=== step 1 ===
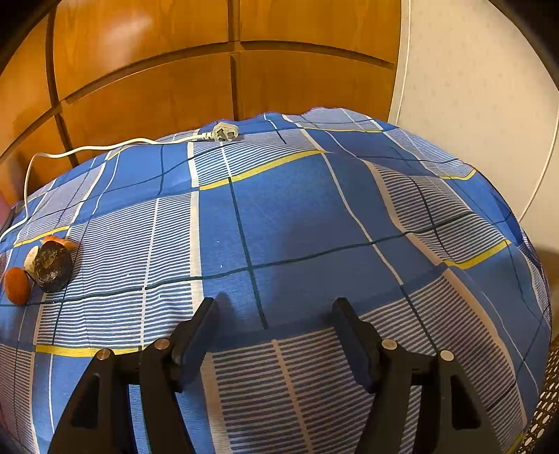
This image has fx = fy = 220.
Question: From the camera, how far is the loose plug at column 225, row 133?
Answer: The loose plug at column 225, row 133 lies at roughly 269 mm from the camera.

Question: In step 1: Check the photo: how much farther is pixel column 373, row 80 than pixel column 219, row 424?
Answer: Taking pixel column 219, row 424 as the reference, pixel column 373, row 80 is farther away by 291 mm.

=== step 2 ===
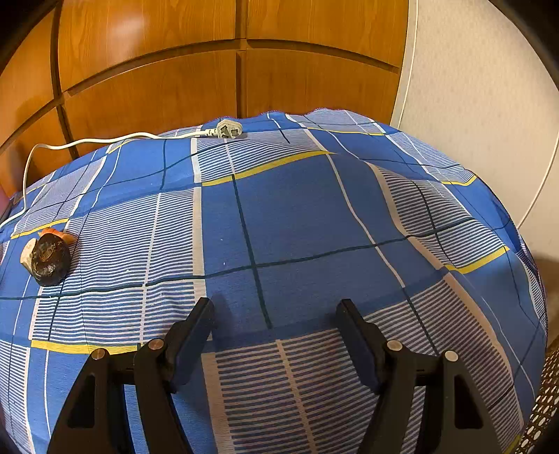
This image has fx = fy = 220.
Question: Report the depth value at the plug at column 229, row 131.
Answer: The plug at column 229, row 131 is at a depth of 265 mm.

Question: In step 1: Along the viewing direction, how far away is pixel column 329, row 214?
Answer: Looking through the camera, pixel column 329, row 214 is about 176 mm away.

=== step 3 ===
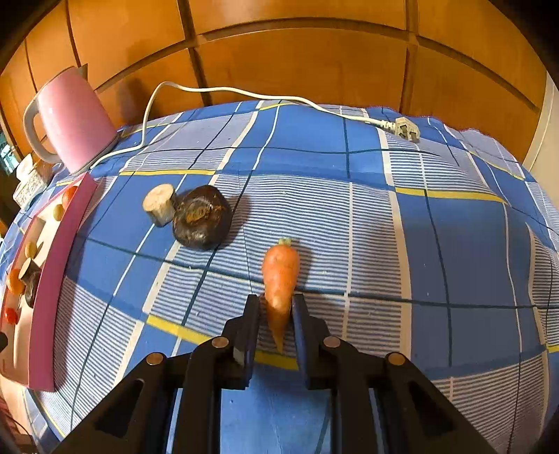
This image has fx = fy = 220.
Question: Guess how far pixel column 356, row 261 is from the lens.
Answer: Pixel column 356, row 261 appears at a camera distance of 137 mm.

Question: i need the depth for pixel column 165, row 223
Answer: The distance from the camera to pixel column 165, row 223 is 172 mm.

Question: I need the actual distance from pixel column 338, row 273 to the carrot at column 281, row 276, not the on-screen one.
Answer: The distance separating pixel column 338, row 273 and the carrot at column 281, row 276 is roughly 40 mm.

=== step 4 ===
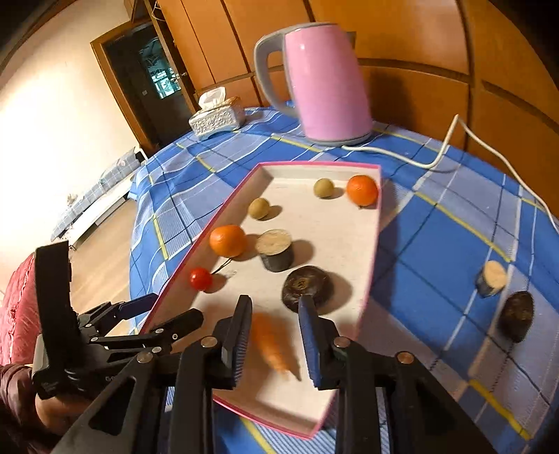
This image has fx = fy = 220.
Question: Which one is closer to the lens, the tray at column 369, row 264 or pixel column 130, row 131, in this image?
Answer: The nearer to the camera, of the tray at column 369, row 264 and pixel column 130, row 131, is the tray at column 369, row 264.

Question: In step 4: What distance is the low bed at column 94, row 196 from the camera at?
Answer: The low bed at column 94, row 196 sits 1755 mm from the camera.

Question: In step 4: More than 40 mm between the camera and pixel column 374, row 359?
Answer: yes

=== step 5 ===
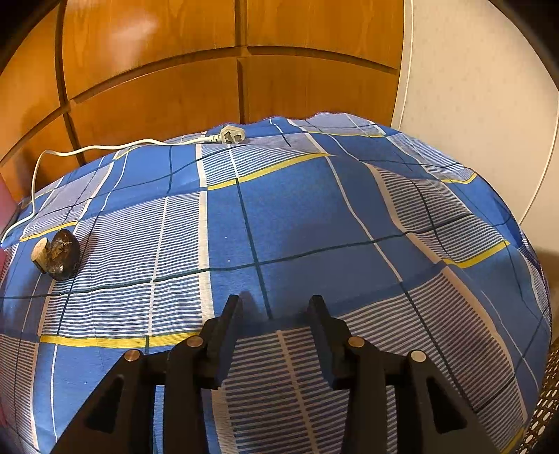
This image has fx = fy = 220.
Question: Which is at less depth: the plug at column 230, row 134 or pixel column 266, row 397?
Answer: Between the plug at column 230, row 134 and pixel column 266, row 397, the one more in the foreground is pixel column 266, row 397.

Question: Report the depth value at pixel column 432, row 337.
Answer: Measured from the camera, pixel column 432, row 337 is 102 mm away.

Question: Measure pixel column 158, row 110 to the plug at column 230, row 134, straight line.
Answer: The distance of pixel column 158, row 110 from the plug at column 230, row 134 is about 191 mm.

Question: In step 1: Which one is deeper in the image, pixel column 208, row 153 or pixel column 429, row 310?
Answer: Between pixel column 208, row 153 and pixel column 429, row 310, the one that lies farther from the camera is pixel column 208, row 153.

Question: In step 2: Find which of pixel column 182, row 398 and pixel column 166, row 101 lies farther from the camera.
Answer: When pixel column 182, row 398 and pixel column 166, row 101 are compared by camera distance, the farther is pixel column 166, row 101.

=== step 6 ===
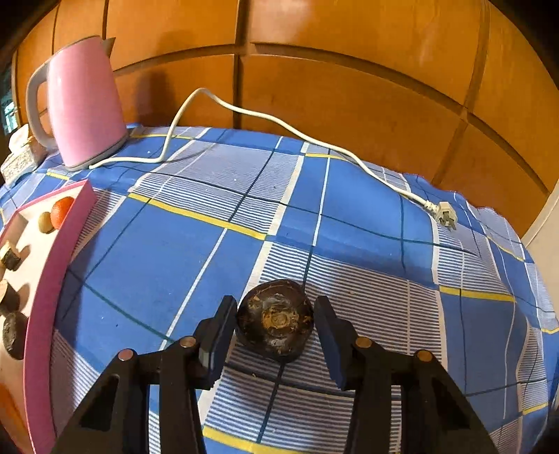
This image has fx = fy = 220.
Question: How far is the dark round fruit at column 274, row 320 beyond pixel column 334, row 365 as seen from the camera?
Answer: The dark round fruit at column 274, row 320 is more remote from the camera than pixel column 334, row 365 by 42 mm.

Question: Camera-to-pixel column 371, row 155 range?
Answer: The camera sees pixel column 371, row 155 at a depth of 323 mm.

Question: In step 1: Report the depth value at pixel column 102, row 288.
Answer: In camera coordinates, pixel column 102, row 288 has a depth of 122 mm.

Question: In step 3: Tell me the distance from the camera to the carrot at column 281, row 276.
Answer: The carrot at column 281, row 276 appears at a camera distance of 118 mm.

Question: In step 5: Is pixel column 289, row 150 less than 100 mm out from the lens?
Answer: no

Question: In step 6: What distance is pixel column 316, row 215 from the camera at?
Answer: The distance between the lens and pixel column 316, row 215 is 211 mm.

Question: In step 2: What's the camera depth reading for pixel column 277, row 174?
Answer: Pixel column 277, row 174 is at a depth of 198 mm.

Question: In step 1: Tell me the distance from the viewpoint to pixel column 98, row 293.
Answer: The distance from the camera to pixel column 98, row 293 is 119 mm.

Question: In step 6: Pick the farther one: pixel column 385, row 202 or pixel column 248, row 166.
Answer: For pixel column 385, row 202 versus pixel column 248, row 166, the deeper object is pixel column 248, row 166.

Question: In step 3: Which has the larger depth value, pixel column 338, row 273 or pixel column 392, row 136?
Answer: Out of pixel column 338, row 273 and pixel column 392, row 136, the one further from the camera is pixel column 392, row 136.

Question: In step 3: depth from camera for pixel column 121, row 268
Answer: The camera is separated from pixel column 121, row 268 by 151 mm.

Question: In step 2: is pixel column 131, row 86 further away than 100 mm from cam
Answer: yes

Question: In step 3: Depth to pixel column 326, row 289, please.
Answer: Pixel column 326, row 289 has a depth from the camera of 128 mm.

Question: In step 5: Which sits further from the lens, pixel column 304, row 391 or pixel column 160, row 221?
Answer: Of pixel column 160, row 221 and pixel column 304, row 391, the more remote from the camera is pixel column 160, row 221.

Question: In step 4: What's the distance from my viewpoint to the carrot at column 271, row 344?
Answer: Looking through the camera, the carrot at column 271, row 344 is about 168 mm away.

